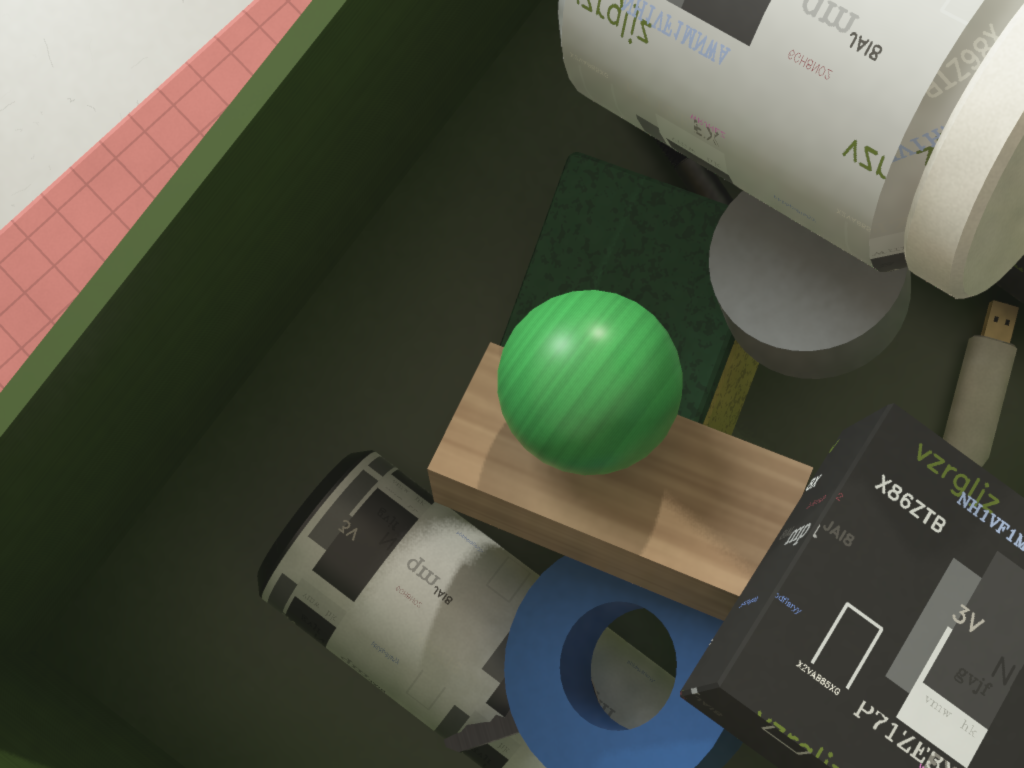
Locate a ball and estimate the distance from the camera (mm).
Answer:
(589, 382), 370 mm

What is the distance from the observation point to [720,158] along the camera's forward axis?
38.1 cm

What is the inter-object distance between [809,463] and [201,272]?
0.208 metres

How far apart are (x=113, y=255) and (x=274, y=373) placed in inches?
6.59

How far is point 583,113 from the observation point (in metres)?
0.531

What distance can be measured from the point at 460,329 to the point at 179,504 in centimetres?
10.1

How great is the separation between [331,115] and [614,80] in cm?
7.2

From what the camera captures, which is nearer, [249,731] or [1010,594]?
[1010,594]

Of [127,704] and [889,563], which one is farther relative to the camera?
[127,704]

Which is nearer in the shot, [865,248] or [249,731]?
[865,248]

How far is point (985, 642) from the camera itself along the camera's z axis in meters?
0.370

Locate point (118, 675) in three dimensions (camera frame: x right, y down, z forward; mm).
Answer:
(-119, 88, 510)

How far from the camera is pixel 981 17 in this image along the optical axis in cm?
33.4

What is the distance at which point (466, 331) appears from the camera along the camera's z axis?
52.3cm

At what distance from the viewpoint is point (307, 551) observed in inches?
18.20

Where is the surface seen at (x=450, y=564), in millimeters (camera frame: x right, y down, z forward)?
(-17, 50, 465)

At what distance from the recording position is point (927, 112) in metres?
0.339

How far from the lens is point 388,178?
51.1 centimetres
